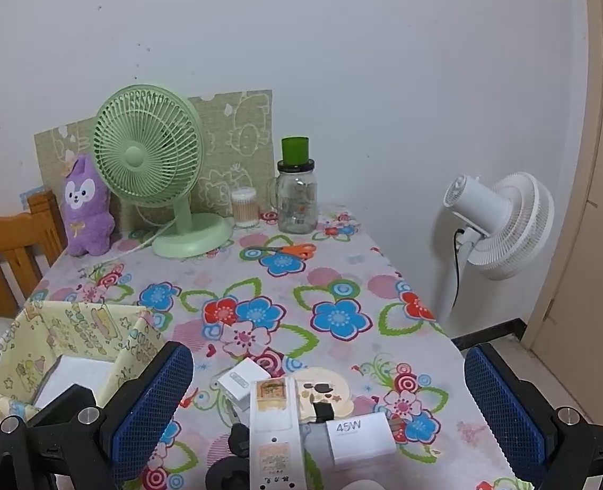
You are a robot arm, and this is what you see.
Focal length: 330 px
**Question:** Give me the range from the camera to the point at (x=552, y=308). Measure in millimeters.
**Answer:** 1029 mm.

**Question:** In this image, is the point at (x=429, y=413) over 140 mm away from the camera? Reply YES or NO.
**Answer:** YES

**Question:** Could you check which is nearer to the camera, the point at (x=448, y=106) or the point at (x=349, y=24)?
**Answer:** Going with the point at (x=349, y=24).

**Question:** What depth would a depth sensor at the camera report for the point at (x=533, y=90)? Measure in millimeters.
**Answer:** Maybe 725 mm.

